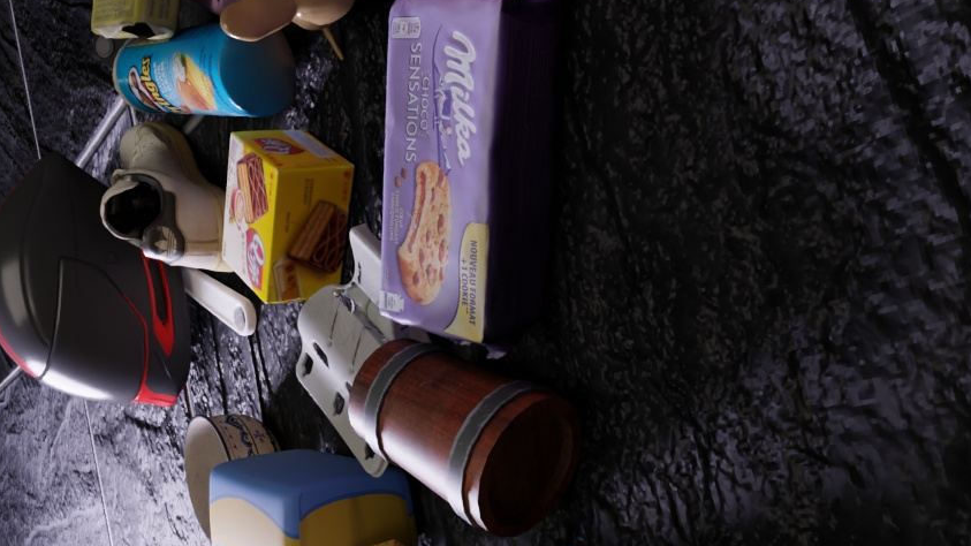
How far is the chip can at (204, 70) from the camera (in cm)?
84.4
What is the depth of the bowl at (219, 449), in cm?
91.5
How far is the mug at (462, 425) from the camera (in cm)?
59.4
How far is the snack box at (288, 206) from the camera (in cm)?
77.1
